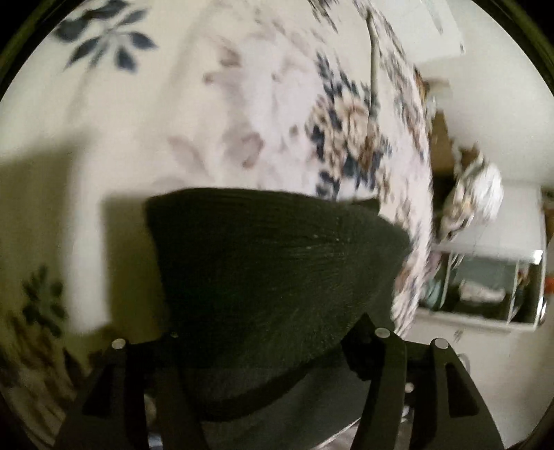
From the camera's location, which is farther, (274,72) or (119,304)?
(274,72)

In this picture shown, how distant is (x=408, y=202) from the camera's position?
0.35 metres

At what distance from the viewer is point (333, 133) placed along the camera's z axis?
0.18m

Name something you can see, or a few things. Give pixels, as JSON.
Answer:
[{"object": "small black knitted garment", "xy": [269, 276]}]

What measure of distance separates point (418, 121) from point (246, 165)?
700 mm

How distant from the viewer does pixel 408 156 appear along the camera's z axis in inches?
14.35

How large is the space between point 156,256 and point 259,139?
9.1cm

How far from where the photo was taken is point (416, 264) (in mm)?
425

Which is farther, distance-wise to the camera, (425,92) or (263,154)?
(425,92)

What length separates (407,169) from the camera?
1.171 feet

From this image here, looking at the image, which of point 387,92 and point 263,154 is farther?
point 387,92

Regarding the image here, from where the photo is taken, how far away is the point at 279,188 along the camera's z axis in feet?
0.45

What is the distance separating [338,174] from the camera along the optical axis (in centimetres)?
18.7

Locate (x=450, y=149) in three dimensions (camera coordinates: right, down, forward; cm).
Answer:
(133.4, -65.9, 112.4)

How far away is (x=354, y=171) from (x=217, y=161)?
15.5 centimetres

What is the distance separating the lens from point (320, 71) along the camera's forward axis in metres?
0.17

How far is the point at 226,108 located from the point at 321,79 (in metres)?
0.13

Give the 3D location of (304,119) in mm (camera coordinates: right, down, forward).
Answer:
(22, -93, 152)
